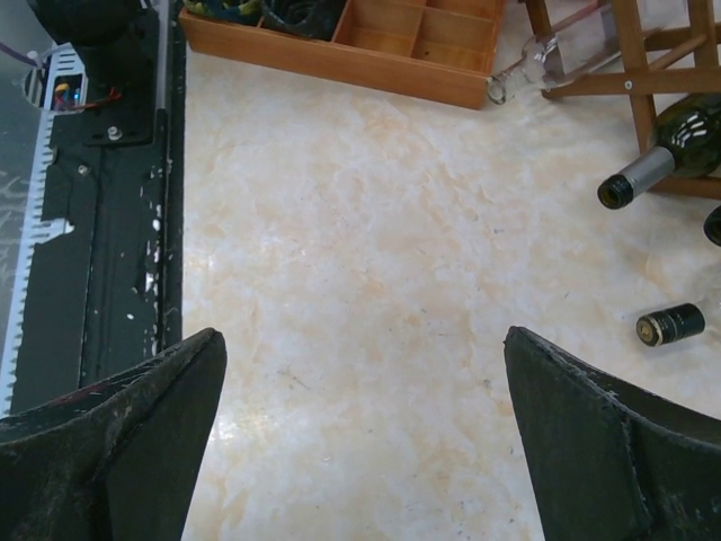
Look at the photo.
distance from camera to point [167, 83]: 22.0 in
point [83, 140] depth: 20.3 in
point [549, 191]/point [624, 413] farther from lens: point [549, 191]
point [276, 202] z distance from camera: 19.6 in
